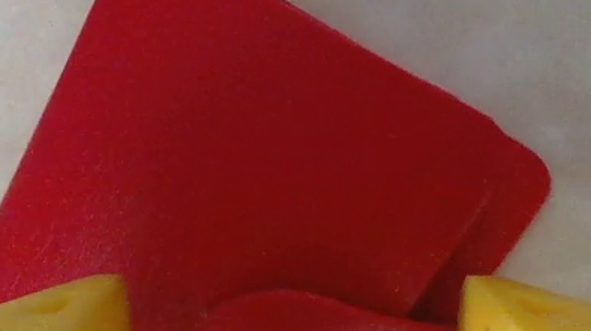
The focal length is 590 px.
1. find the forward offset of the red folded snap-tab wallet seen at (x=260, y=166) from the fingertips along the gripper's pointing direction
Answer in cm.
1.0 cm
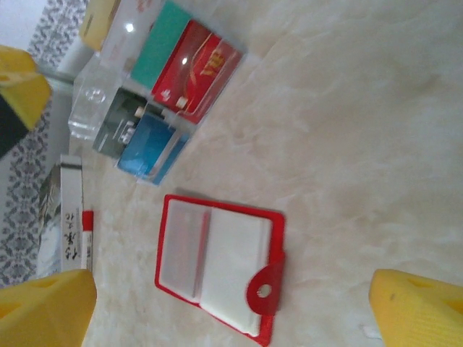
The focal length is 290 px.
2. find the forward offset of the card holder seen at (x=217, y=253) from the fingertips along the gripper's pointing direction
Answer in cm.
14.0 cm
